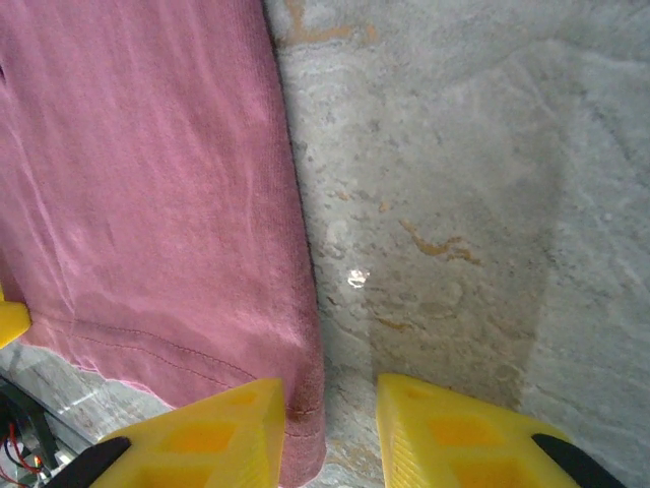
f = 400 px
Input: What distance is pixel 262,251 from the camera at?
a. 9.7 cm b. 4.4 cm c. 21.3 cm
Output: a.
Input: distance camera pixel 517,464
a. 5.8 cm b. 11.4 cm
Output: a.
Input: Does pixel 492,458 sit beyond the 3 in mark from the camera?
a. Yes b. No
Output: b.
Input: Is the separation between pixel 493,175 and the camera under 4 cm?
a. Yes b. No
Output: b.
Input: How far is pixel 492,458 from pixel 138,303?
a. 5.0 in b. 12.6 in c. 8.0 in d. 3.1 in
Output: a.
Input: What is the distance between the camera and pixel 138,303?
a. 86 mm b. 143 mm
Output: b.
